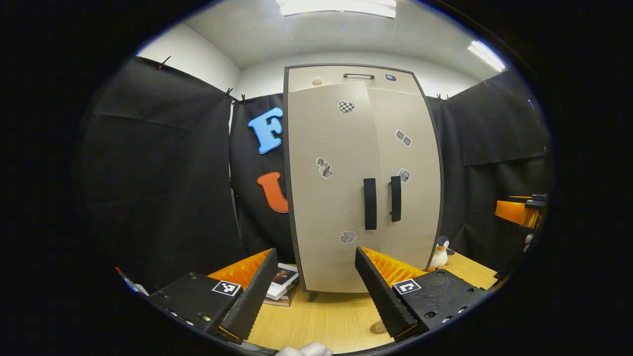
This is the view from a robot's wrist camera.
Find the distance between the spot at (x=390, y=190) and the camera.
15.9 in
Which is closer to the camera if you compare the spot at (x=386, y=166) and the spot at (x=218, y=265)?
the spot at (x=386, y=166)
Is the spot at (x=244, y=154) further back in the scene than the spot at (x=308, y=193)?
yes
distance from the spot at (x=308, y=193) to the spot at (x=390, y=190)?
8.9 in
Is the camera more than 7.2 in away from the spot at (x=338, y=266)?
yes
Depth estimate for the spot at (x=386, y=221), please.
16.1 in
